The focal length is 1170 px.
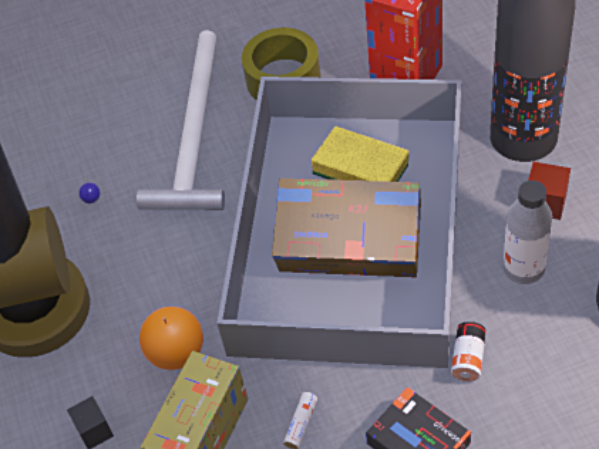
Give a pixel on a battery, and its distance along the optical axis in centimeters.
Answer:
(300, 421), 130.1 centimeters

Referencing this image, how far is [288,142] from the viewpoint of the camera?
5.138 ft

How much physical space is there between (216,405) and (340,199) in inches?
11.79

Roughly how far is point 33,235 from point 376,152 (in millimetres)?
437

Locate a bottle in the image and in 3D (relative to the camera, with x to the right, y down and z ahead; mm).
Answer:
(531,57), at (268, -193, 1362)

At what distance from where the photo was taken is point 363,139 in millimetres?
1487

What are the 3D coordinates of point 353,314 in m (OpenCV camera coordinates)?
(0.065, 0.108, 1.395)

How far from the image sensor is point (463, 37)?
1655mm

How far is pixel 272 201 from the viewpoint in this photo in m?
1.51

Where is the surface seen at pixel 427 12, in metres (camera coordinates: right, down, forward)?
(0.161, -0.268, 1.489)

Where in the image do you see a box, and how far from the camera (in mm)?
[406,20], 1456 mm

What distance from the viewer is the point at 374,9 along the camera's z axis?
4.816 ft

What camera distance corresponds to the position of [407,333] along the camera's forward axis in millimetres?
1291

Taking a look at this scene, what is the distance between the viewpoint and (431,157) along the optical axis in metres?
1.53

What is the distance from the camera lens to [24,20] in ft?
5.78

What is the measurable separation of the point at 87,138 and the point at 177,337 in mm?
402
